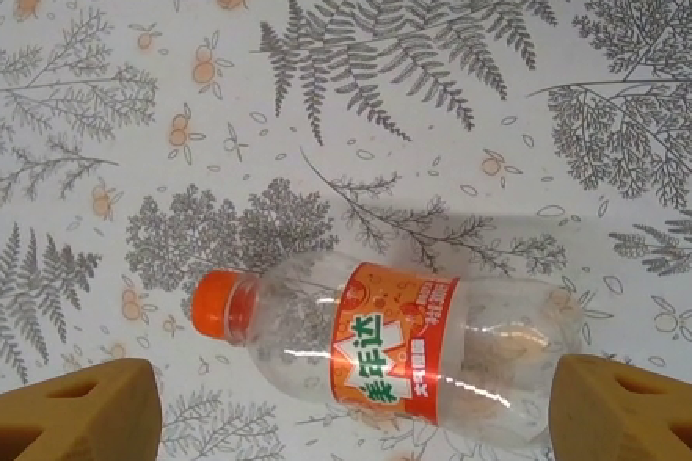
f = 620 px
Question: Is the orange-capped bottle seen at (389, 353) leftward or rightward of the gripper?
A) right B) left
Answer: A)

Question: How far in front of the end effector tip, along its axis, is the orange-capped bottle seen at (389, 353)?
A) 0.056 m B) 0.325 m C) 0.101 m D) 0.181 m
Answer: C)

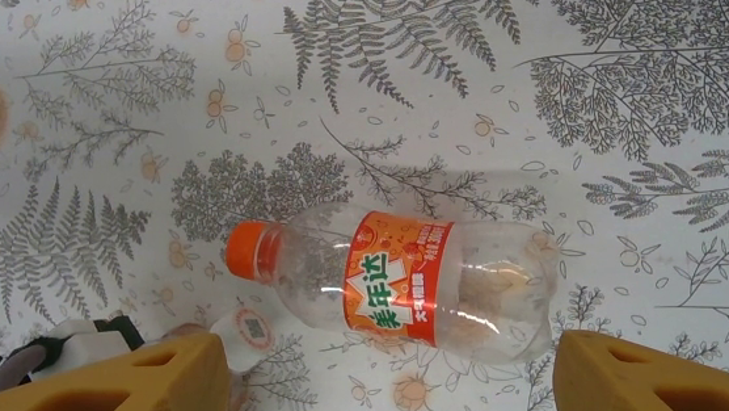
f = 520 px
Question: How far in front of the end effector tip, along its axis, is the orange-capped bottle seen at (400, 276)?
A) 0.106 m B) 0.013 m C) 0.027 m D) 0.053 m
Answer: A)

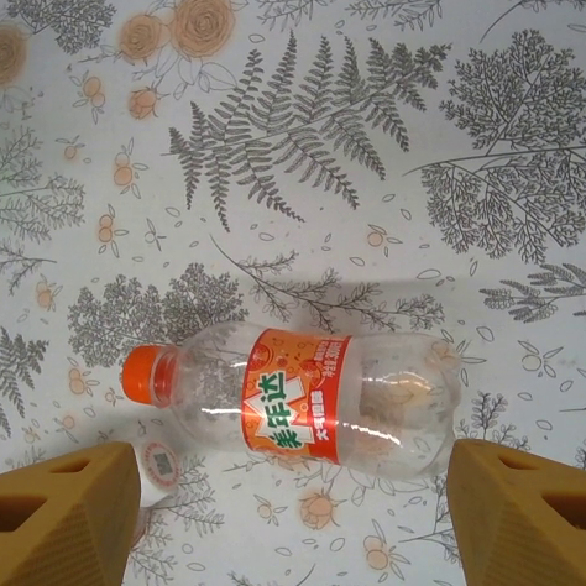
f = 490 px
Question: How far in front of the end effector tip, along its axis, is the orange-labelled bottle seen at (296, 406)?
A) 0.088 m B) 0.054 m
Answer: A)

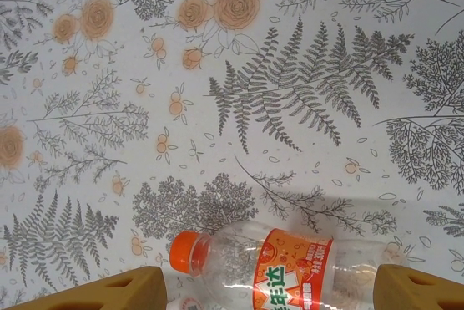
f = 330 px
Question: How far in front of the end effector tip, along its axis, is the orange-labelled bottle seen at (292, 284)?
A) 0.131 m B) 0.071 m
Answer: B)

